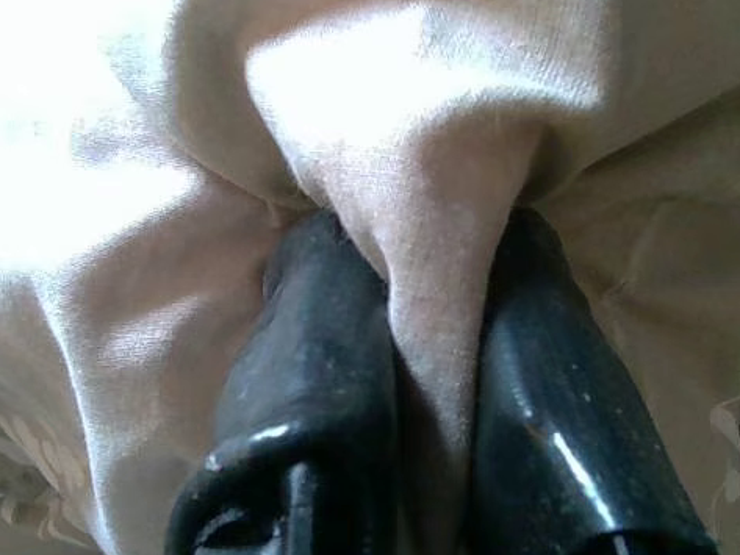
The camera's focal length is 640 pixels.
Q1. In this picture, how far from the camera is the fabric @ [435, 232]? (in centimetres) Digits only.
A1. 6

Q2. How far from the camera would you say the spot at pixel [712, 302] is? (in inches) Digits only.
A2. 5

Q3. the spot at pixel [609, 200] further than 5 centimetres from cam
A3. yes

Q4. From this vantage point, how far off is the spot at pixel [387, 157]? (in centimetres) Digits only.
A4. 6

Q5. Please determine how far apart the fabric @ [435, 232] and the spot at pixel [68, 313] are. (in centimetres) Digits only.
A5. 6

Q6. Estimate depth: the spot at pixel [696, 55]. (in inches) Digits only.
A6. 3

